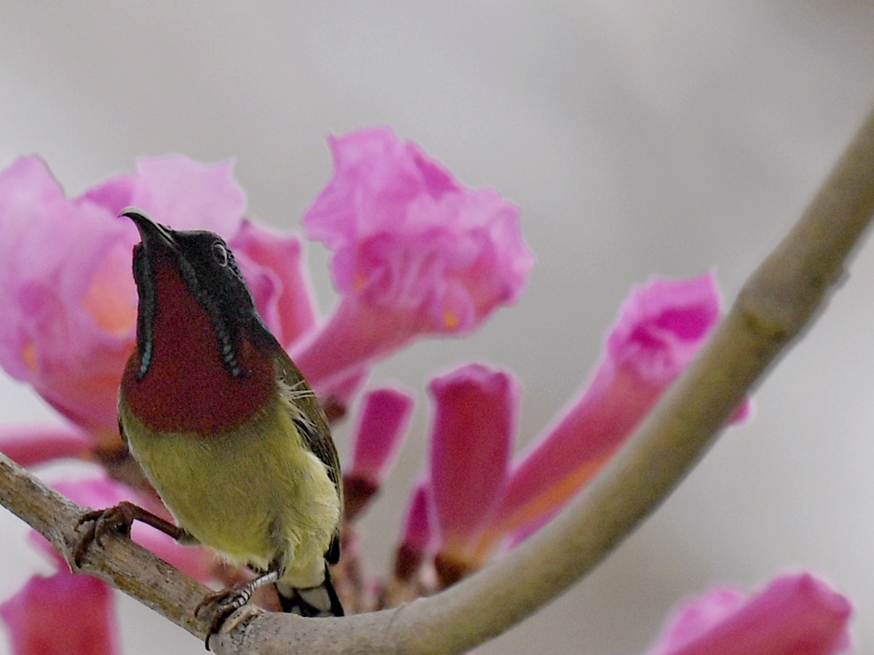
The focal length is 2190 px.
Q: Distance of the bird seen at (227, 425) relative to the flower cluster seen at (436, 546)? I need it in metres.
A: 0.052
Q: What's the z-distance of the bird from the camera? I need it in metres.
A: 0.391
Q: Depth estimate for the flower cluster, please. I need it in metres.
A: 0.416
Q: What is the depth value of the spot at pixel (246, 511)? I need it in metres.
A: 0.400
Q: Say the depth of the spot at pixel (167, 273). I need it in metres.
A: 0.360
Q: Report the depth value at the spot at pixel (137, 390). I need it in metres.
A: 0.379
